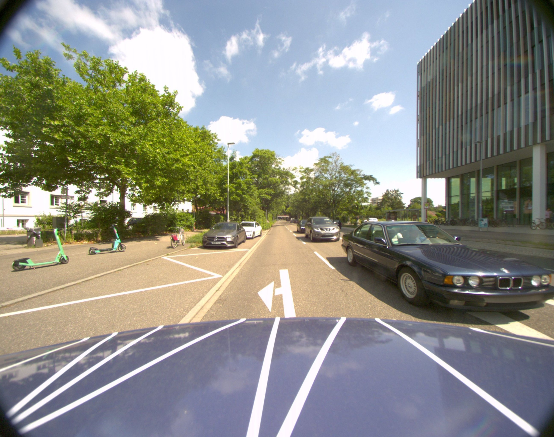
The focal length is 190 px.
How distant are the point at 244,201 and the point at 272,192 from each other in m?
21.2

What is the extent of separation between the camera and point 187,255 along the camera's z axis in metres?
9.00

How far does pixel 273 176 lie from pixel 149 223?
28.2m

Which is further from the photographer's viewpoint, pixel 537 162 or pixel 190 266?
pixel 537 162

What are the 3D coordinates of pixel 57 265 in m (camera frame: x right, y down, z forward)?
(-6.92, 1.39, 6.11)

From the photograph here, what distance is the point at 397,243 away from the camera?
5.26m

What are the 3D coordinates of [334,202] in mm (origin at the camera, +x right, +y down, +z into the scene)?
(13381, -4374, 45823)

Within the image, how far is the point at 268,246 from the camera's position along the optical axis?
12.3 metres

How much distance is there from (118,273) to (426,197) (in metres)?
40.5

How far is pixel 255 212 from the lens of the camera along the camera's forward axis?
2548 centimetres

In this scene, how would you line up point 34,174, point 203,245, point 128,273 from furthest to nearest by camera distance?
point 34,174, point 203,245, point 128,273

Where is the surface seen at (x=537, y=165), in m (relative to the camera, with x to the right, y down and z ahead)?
(24.63, -5.26, 18.47)

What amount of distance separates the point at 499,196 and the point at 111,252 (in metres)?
40.0

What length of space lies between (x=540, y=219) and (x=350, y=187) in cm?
2653

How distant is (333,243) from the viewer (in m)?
11.7

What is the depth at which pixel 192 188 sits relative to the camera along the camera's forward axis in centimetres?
2245

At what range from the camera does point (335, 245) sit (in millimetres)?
11000

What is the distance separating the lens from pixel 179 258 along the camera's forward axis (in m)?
8.34

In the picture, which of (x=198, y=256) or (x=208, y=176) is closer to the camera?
(x=198, y=256)

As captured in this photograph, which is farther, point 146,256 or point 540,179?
point 540,179

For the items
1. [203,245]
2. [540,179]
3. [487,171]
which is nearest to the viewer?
[203,245]

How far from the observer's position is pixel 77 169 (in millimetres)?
13525

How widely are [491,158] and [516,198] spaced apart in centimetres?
603
